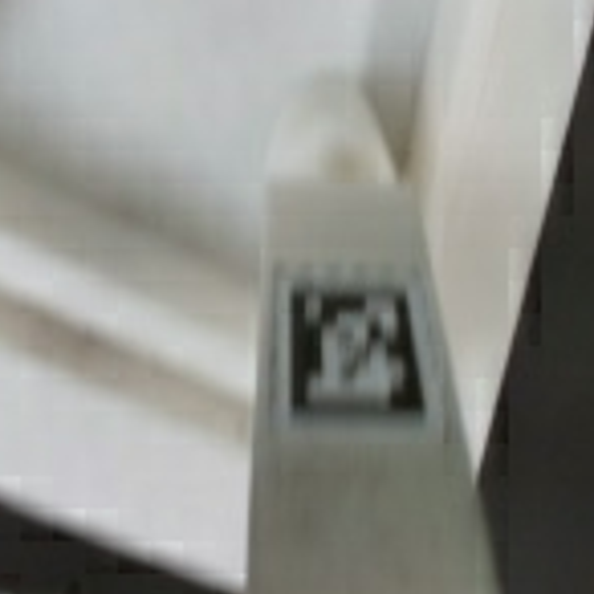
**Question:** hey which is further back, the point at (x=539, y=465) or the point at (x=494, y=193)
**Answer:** The point at (x=539, y=465)

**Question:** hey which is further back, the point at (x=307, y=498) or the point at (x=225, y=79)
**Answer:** The point at (x=225, y=79)

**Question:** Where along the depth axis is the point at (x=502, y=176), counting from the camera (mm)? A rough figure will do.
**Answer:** About 145 millimetres

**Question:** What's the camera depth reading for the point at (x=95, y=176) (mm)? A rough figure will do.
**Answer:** About 165 millimetres

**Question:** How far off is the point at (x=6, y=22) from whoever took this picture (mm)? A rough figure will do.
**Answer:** About 156 millimetres

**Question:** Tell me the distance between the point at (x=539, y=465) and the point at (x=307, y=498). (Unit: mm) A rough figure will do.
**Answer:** About 132 millimetres

